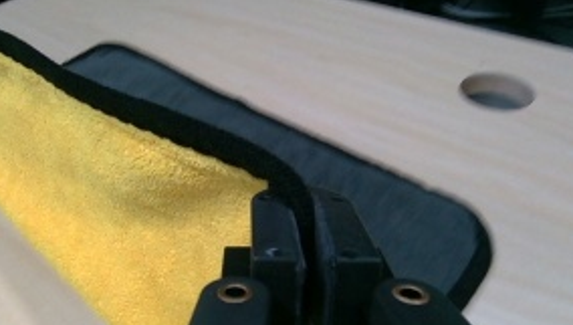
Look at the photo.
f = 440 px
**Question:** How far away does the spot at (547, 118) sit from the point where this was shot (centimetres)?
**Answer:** 30.7

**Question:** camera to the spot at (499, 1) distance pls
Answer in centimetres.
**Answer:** 170.8

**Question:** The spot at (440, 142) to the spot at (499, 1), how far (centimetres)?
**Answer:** 167.1

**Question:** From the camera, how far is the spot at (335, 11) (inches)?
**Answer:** 17.8

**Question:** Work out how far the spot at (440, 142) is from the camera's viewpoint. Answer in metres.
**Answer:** 0.295

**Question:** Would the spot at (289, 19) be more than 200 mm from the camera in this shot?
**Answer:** Yes.

